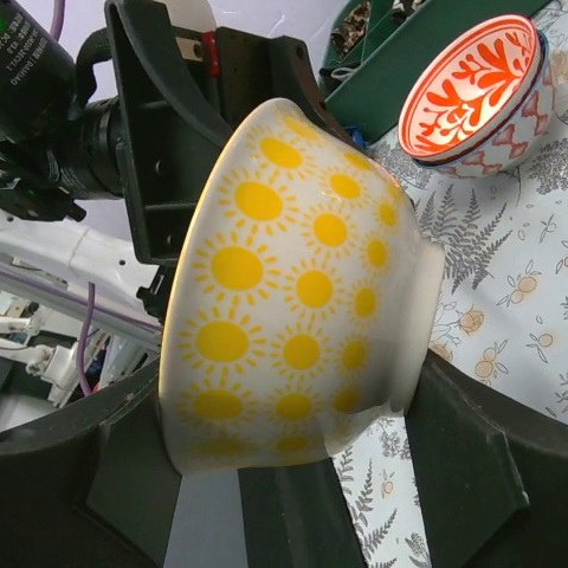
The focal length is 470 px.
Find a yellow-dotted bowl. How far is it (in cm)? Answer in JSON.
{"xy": [302, 308], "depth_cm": 10.2}
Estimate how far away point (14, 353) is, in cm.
140.8
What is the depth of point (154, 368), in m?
0.113
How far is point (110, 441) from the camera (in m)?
0.078
